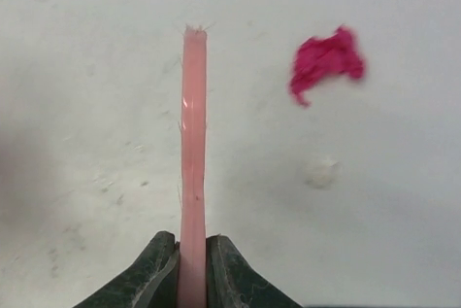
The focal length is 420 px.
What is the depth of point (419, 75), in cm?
41.2
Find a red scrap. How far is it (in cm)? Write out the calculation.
Position in the image: (327, 57)
Edges: (290, 81), (355, 48)
Size in pixels = √((355 - 290)² + (81 - 48)²) = 73 px
Real size ≈ 6.8 cm
Depth = focal length × real size / size in pixels = 420 × 6.8 / 73 = 39.1 cm
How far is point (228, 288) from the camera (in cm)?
9.1
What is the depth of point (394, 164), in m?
0.400
